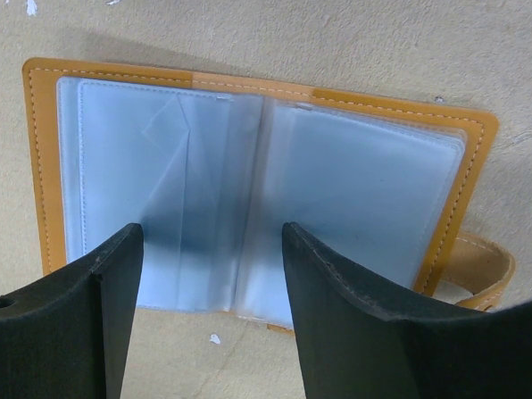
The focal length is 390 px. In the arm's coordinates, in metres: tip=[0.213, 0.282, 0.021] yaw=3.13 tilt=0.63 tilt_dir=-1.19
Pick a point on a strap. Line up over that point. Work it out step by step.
Strap: pixel (480, 267)
Where the gripper would land: (212, 230)
Offset right in the image ≈ 0.096 m
Offset up in the image ≈ -0.007 m
Image right, in the arm's axes = (cos(yaw), sin(yaw)) = (cos(3.13), sin(3.13)) = (-1.000, 0.012)
Image up, in the arm's axes = (-sin(yaw), cos(yaw)) = (-0.012, -1.000)
Move = offset right × image right + offset up × image up = 0.096 × (-1.000, 0.012) + (-0.007) × (-0.012, -1.000) = (-0.096, 0.008) m
Goal = tip + move = (0.213, 0.282) + (-0.096, 0.008) = (0.117, 0.290) m
Length of the move = √((-0.096)² + 0.008²) = 0.096 m
Already lined up (within 0.02 m)? 0.096 ≥ 0.02, so no
